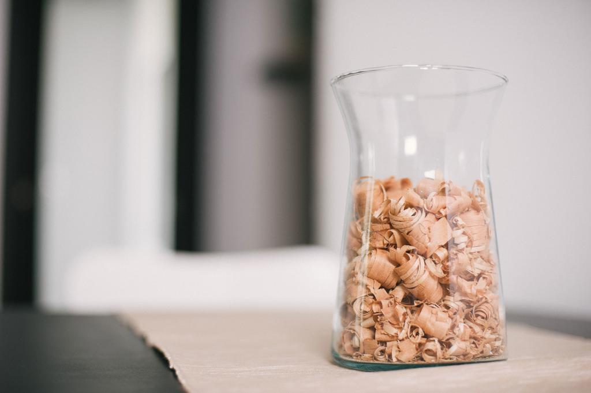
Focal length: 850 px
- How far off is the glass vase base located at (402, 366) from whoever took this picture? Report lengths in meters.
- 0.532 meters
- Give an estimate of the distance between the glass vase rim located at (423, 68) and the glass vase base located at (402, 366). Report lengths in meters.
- 0.194 meters
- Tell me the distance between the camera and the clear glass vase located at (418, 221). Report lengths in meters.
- 0.534 meters
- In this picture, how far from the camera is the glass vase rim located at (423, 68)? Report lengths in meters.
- 0.562 meters
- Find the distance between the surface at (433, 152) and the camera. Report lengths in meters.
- 0.566 meters
